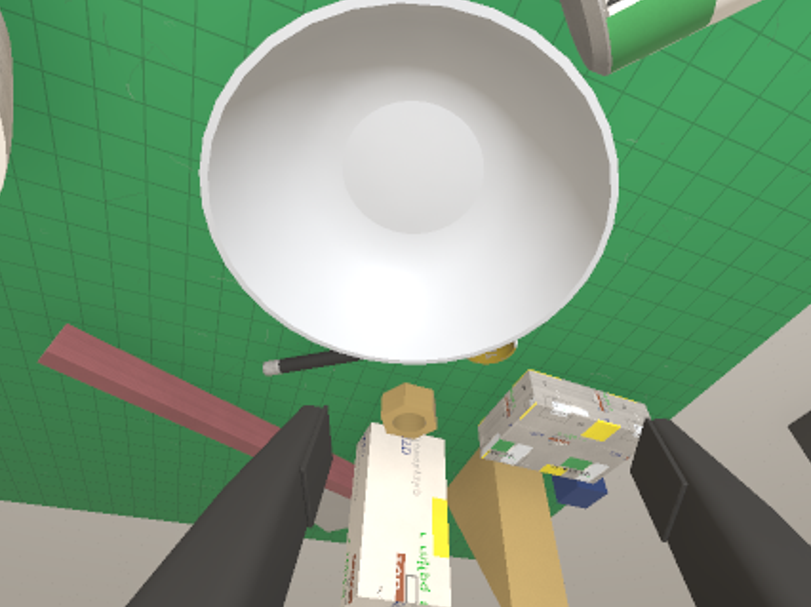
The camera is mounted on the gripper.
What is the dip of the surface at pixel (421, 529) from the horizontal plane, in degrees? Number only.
90
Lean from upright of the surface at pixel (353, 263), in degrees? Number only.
47
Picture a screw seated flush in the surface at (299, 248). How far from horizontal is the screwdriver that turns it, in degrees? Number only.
38
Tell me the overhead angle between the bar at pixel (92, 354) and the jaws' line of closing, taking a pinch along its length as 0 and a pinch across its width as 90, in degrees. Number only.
47
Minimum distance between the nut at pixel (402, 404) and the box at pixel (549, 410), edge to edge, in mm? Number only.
42
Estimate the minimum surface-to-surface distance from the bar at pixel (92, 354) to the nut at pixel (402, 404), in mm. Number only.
79
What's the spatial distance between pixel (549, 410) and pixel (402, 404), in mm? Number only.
102
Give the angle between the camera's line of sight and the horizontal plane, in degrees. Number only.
48
